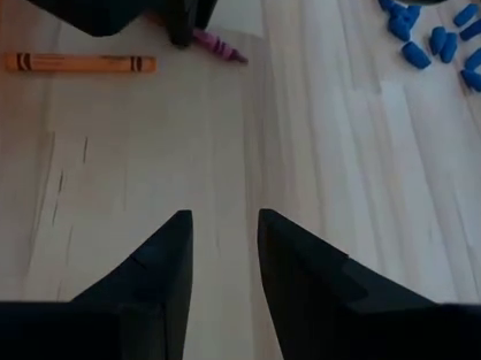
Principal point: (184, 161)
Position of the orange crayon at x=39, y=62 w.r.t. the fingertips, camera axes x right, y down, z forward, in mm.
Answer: (-91, -72, 91)
